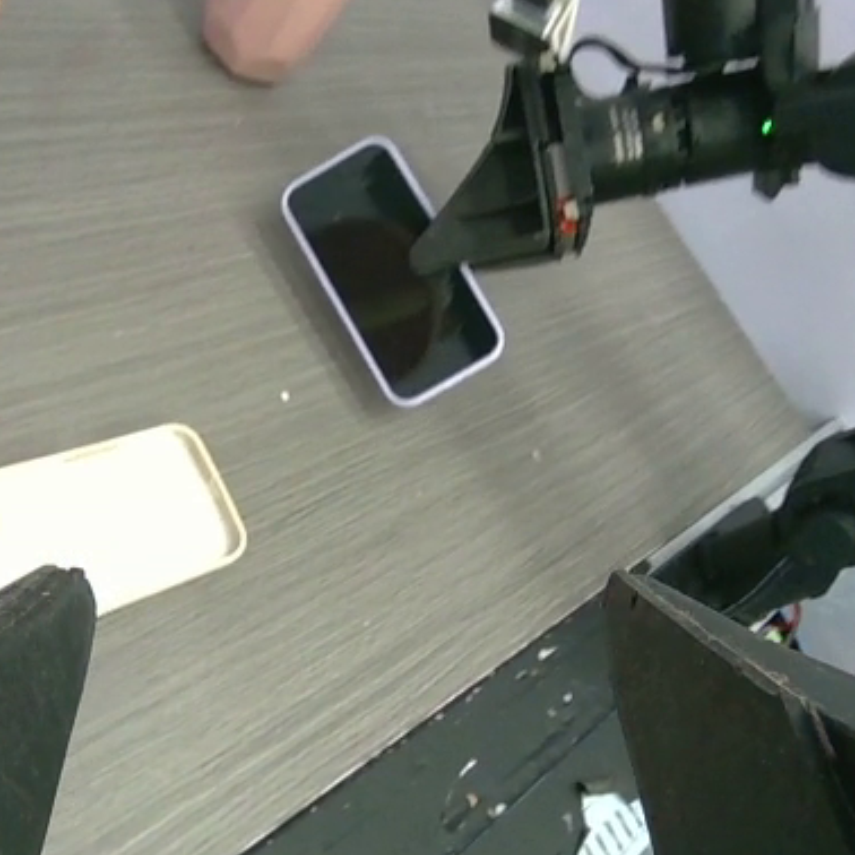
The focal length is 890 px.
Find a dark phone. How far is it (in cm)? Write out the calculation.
Pixel: (426, 331)
Edge pixels: (329, 163), (456, 383)
Size in pixels = √((456 − 329)² + (383 − 163)²) = 254 px
Real size ≈ 15.4 cm
Depth = focal length × real size ÷ size in pixels = 890 × 15.4 ÷ 254 = 54.0 cm
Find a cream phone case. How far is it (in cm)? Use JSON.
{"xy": [134, 510], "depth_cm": 41.7}
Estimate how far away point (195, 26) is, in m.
0.593
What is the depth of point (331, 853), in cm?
40.0
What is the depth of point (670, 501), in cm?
64.7
